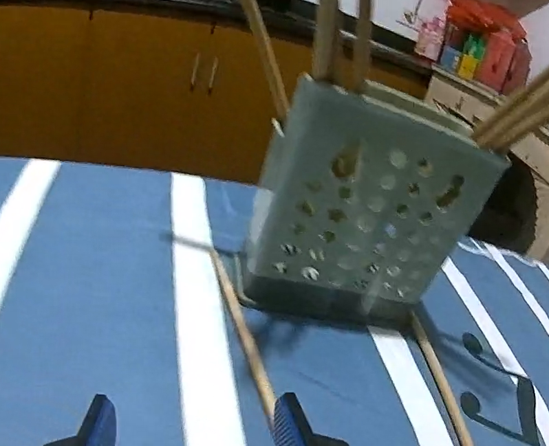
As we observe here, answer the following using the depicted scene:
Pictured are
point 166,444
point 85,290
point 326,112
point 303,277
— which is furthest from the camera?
point 303,277

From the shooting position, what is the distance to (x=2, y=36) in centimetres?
105.6

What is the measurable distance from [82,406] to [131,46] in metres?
1.284

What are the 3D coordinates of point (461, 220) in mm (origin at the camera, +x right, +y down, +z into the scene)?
(119, -6, 250)

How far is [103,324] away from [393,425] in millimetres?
174

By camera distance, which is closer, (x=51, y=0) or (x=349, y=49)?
(x=51, y=0)

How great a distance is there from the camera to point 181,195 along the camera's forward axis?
35.6 centimetres

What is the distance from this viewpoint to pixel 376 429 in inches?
8.24

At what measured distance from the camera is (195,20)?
121.9 centimetres

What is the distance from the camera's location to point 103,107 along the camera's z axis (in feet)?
4.250

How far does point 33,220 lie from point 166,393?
0.170 metres

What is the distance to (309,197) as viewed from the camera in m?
0.228

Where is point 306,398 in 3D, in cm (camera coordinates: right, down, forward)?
(1.9, 9.3, 21.3)

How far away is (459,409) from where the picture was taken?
0.243 metres

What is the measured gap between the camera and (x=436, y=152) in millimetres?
218

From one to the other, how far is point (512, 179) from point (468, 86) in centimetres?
47.4

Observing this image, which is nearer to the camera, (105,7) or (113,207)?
(113,207)

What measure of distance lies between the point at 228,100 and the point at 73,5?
60.2cm

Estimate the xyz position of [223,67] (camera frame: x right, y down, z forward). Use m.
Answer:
(-0.149, -0.517, 1.325)

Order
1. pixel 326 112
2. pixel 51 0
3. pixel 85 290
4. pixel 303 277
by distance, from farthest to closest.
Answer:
1. pixel 51 0
2. pixel 303 277
3. pixel 85 290
4. pixel 326 112

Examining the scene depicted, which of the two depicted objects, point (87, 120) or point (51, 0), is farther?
point (87, 120)

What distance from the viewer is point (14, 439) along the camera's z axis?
0.137m

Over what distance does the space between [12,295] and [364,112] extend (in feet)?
0.705
